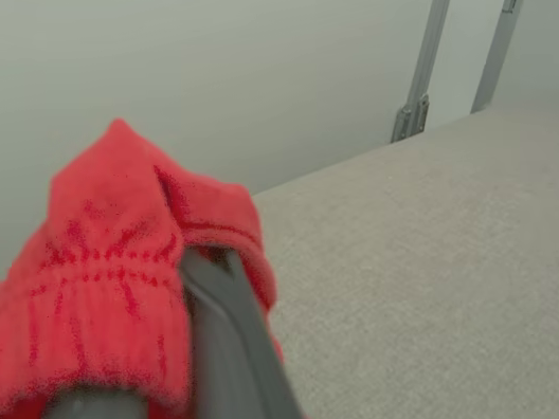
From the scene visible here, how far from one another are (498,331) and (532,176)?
0.864 ft

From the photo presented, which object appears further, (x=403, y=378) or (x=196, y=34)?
(x=196, y=34)

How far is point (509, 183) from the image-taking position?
550mm

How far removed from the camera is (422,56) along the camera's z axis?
113.4 cm

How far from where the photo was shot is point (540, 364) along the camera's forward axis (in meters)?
0.34

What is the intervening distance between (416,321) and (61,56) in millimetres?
452

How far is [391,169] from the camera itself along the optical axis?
56.1 centimetres

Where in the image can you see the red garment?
[96, 301]

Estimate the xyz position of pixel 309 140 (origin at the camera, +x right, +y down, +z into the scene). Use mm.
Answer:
(54, -132, 1005)

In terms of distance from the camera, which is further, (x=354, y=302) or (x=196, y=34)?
(x=196, y=34)

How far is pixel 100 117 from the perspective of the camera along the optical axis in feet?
2.05

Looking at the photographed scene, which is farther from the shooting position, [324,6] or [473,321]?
[324,6]

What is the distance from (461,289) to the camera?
1.293 feet

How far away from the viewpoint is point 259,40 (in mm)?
774

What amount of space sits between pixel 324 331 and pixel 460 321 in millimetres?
91

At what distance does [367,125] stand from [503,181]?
1.976ft

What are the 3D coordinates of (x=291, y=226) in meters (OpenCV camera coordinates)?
(0.009, 0.014, 0.454)

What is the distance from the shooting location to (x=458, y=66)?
1131mm
